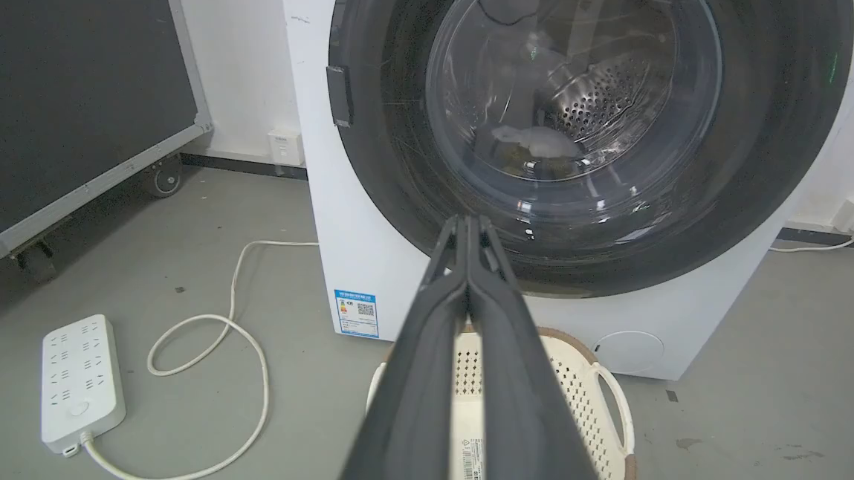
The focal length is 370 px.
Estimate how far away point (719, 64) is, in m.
0.352
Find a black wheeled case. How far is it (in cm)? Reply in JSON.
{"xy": [89, 79], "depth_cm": 70.3}
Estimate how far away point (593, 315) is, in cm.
55.2
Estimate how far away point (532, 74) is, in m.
0.414
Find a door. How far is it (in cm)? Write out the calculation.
Position in the image: (773, 131)
Edges: (334, 121), (833, 121)
Span in the image = 833 - 334 = 499 px
True span: about 48.5 cm
Depth = focal length * true span / span in the image = 370 * 48.5 / 499 = 36.0 cm
